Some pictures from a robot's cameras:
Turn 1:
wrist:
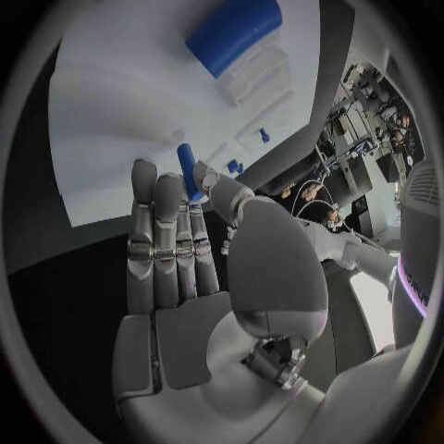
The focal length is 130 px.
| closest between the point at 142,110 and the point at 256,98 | the point at 142,110 |
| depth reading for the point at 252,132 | 20 centimeters |
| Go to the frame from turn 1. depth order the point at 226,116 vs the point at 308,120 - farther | the point at 308,120 |
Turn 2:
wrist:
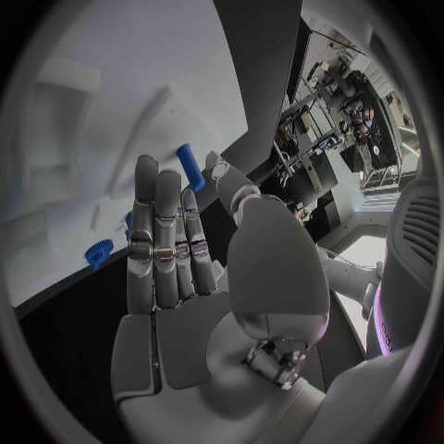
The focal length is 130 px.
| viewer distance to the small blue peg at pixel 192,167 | 13 centimeters |
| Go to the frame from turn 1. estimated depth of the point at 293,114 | 18 centimeters |
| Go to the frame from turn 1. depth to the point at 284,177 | 130 centimeters |
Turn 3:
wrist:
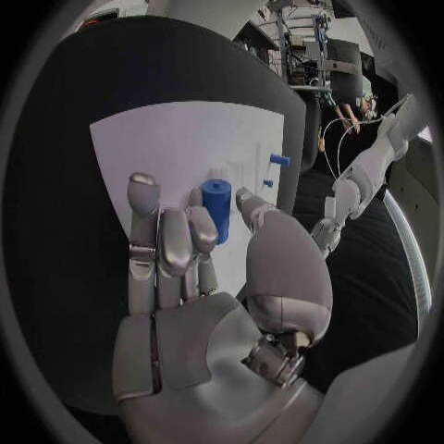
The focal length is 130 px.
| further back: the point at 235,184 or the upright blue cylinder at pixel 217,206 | the point at 235,184 |
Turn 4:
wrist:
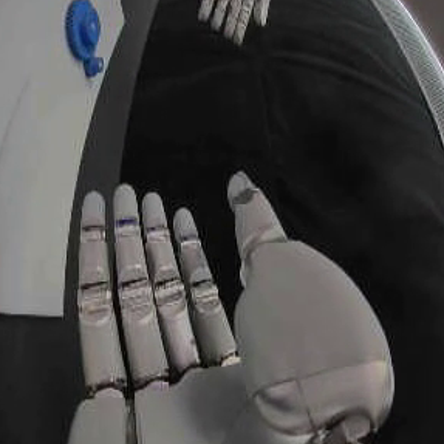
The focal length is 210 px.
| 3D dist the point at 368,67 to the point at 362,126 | 51 centimeters |
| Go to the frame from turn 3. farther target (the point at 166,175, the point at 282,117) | the point at 282,117 |
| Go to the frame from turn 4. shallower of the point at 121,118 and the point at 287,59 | the point at 121,118 |
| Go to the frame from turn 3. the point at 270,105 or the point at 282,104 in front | the point at 270,105 |
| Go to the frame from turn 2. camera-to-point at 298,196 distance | 110 centimeters |
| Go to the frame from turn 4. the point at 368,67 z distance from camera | 98 centimeters |
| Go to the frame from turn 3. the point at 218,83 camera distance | 12 centimeters |
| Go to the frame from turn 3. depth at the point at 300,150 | 52 centimeters |
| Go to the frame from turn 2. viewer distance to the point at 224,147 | 21 centimeters |
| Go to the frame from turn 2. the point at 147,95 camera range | 6 centimeters |
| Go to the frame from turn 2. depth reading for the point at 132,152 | 9 centimeters |
